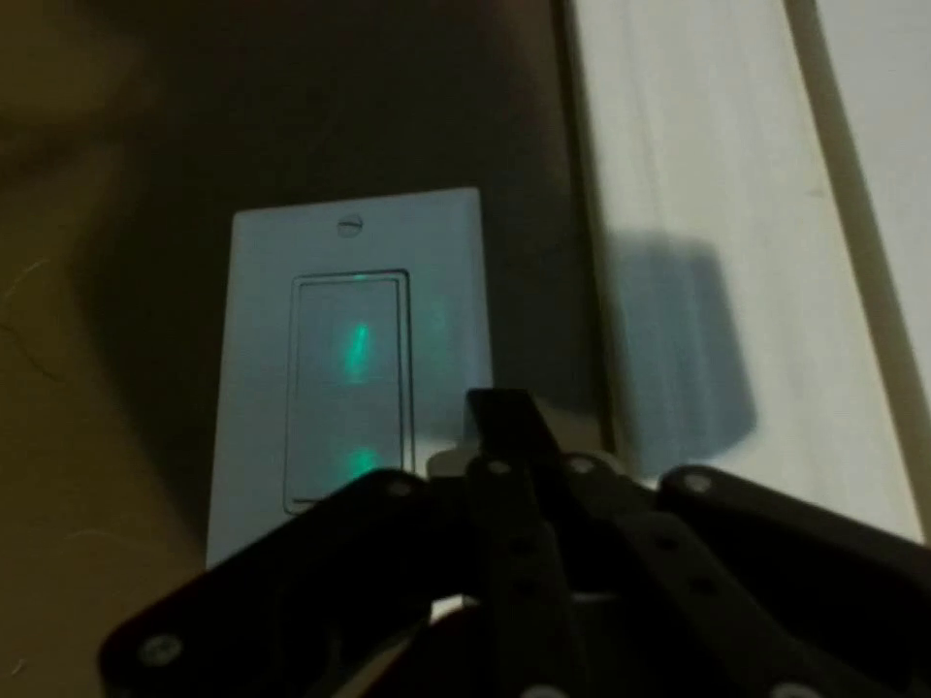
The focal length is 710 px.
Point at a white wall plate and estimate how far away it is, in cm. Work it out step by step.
Location: (357, 316)
Opposite edges: (220, 385), (490, 366)
Span in pixels = √((490 - 220)² + (385 - 366)²) = 271 px
Physical span ≈ 7.3 cm
Depth = focal length · physical span / span in pixels = 710 · 7.3 / 271 = 19.1 cm
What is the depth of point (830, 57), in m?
0.20
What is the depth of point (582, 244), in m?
0.20
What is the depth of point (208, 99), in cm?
23.8
